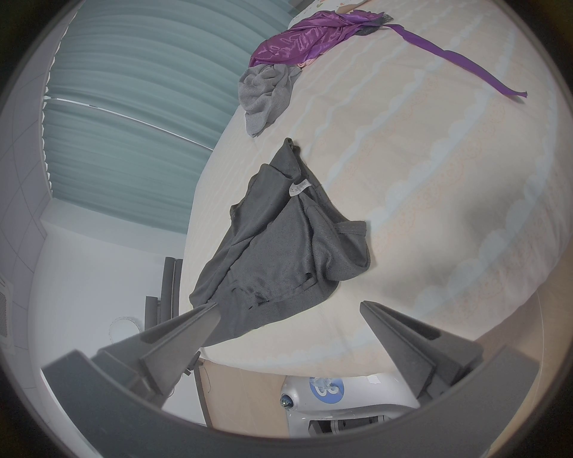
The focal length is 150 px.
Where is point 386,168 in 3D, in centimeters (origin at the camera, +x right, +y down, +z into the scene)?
(9.3, -5.7, 12.3)

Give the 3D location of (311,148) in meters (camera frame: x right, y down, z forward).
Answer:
(0.037, -0.117, 0.208)

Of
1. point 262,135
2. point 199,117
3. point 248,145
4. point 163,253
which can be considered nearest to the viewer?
point 262,135

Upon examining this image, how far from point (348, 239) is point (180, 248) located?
286.1 cm

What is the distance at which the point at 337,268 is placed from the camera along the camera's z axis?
12.3cm

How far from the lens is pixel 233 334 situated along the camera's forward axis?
0.792 feet

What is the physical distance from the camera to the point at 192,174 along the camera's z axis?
162.3 centimetres

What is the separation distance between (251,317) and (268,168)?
0.250 metres

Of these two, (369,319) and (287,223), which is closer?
(369,319)

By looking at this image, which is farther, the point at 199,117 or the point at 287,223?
the point at 199,117

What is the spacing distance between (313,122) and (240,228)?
0.235 m

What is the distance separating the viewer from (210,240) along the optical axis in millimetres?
471

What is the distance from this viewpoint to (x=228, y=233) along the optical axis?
34.6 centimetres

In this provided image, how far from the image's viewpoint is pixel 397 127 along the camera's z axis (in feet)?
0.383

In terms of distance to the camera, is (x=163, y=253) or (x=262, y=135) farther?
(x=163, y=253)

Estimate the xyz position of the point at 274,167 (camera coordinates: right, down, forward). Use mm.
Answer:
(-21, -107, 255)

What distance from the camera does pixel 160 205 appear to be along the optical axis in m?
1.827

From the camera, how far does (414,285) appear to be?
89mm

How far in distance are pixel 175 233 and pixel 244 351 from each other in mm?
2834

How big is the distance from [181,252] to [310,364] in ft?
9.196

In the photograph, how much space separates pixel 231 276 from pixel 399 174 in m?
0.307

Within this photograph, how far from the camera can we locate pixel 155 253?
6.370ft

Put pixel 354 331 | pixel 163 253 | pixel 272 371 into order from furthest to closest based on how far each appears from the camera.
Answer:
pixel 163 253 → pixel 272 371 → pixel 354 331
